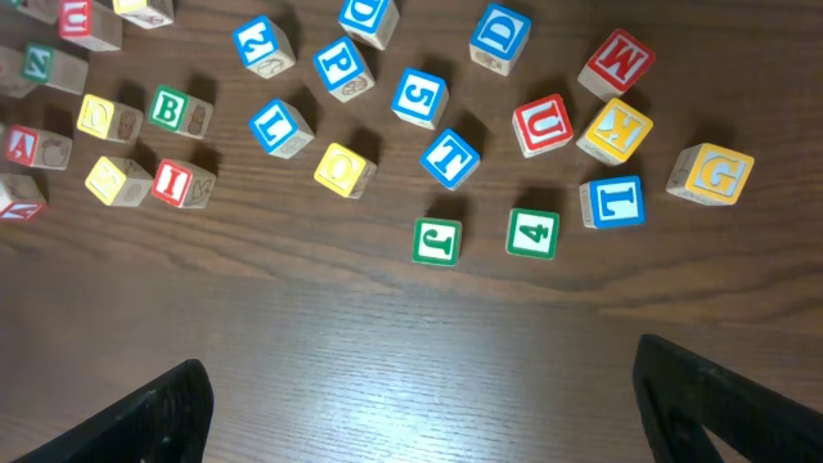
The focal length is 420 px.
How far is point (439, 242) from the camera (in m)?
0.283
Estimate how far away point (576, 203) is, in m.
0.294
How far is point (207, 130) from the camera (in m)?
0.346
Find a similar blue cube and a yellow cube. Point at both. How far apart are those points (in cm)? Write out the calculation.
Similar blue cube: at (611, 203), depth ≈ 26.2 cm
Yellow cube: at (343, 167), depth ≈ 29.4 cm
Difference in the image plane ≈ 17.5 cm
Depth difference = 29.4 - 26.2 = 3.2 cm
Straight-line distance = √(difference in the image plane² + depth difference²) = √(17.5² + 3.2²) = 17.8 cm
